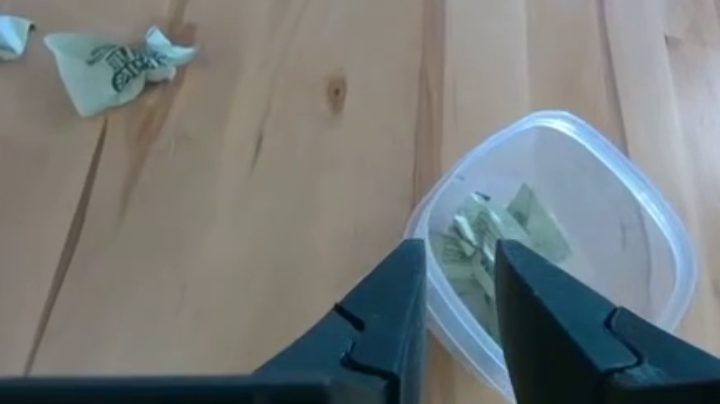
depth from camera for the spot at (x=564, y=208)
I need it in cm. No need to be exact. Approx. 22cm.
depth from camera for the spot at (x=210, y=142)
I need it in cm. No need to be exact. Approx. 21cm.
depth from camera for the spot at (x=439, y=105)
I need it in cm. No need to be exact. Approx. 24cm.
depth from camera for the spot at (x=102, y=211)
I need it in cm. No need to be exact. Approx. 20cm.
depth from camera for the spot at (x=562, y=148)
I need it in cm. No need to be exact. Approx. 19cm.
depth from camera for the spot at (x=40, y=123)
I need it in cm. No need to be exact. Approx. 20cm.
